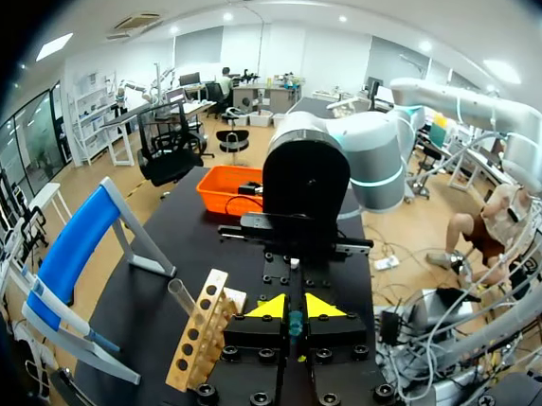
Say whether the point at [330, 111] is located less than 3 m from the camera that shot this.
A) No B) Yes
B)
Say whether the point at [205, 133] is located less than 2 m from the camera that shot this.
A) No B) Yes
A)
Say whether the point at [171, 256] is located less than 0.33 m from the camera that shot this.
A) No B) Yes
A)
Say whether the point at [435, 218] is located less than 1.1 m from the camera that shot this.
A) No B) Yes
A)
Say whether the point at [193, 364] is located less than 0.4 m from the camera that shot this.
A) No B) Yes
B)
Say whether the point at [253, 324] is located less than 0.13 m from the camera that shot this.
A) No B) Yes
B)
